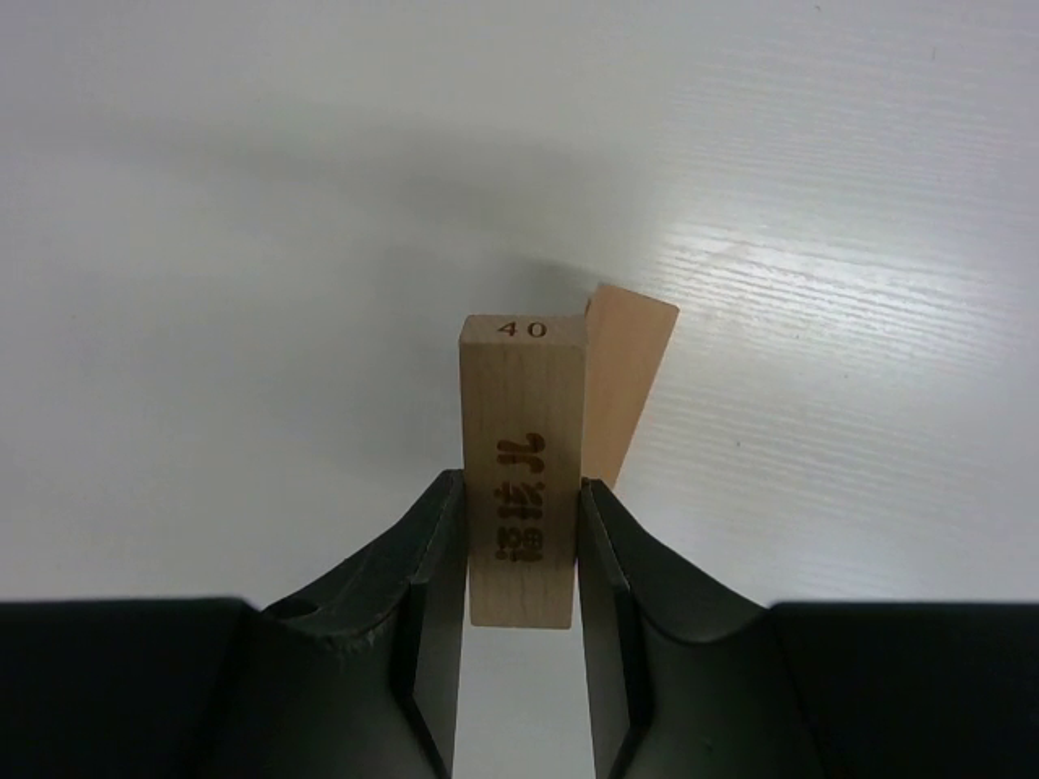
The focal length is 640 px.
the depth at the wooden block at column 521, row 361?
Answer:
12.1 centimetres
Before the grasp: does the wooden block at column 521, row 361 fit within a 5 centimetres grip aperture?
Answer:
yes
